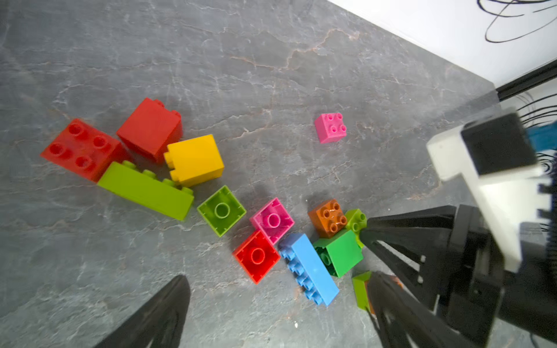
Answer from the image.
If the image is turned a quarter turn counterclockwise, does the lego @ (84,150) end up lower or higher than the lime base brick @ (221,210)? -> lower
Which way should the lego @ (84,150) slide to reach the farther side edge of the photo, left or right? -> right
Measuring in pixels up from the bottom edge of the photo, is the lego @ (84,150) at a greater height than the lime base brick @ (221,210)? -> yes
